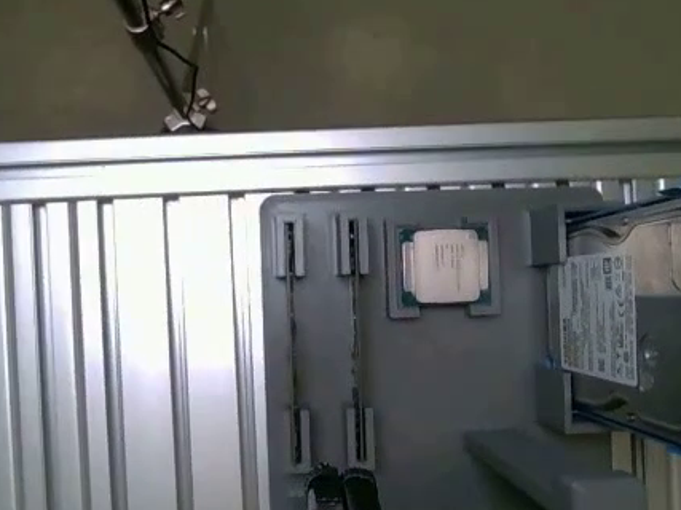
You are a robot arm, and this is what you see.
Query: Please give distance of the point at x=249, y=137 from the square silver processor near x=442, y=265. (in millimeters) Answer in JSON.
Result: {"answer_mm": 136}
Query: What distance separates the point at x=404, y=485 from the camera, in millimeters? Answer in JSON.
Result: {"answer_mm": 363}
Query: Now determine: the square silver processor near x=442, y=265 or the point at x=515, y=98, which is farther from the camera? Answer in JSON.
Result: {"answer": "point at x=515, y=98"}
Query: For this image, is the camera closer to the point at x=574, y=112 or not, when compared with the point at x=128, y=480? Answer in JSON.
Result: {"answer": false}
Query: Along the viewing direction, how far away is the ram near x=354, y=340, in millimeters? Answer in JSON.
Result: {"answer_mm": 364}
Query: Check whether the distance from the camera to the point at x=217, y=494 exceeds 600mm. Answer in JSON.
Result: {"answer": false}
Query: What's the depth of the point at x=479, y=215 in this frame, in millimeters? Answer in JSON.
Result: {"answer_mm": 377}
